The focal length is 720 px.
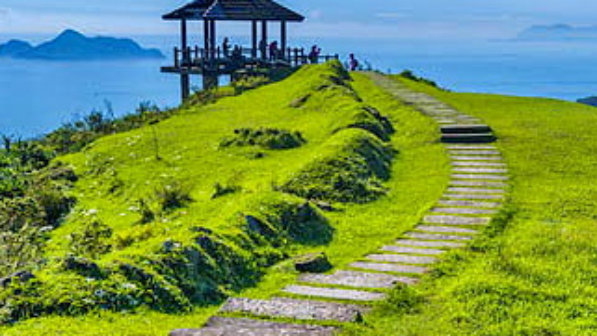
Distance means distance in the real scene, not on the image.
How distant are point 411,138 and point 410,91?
8.97 metres

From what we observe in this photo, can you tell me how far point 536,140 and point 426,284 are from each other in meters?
10.1

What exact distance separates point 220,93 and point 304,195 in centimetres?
1840

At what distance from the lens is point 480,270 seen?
8570mm

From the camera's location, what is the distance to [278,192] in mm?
11998

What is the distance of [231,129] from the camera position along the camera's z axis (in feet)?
70.7

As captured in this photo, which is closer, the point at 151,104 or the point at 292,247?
the point at 292,247

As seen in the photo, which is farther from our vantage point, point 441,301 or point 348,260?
point 348,260

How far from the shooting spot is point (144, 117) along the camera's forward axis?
89.4 feet

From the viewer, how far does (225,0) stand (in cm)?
3561

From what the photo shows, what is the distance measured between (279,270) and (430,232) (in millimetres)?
2707

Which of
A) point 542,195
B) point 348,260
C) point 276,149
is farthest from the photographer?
point 276,149

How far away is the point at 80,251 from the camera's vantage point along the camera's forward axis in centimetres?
1050

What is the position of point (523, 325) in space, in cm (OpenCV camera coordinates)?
(226, 160, 707)

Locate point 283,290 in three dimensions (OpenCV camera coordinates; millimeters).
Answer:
(-115, 1331, 8176)

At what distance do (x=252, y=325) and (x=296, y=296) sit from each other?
1.30 m

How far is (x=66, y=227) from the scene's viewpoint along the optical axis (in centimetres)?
1338

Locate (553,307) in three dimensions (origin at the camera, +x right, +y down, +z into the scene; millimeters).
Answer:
(2727, 1513, 7461)

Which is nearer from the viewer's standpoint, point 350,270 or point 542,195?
point 350,270

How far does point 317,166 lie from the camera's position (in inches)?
547

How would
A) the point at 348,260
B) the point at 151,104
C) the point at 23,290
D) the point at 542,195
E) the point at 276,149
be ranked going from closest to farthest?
1. the point at 23,290
2. the point at 348,260
3. the point at 542,195
4. the point at 276,149
5. the point at 151,104

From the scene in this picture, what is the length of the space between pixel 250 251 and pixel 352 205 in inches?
140

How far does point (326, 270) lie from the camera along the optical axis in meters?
8.96
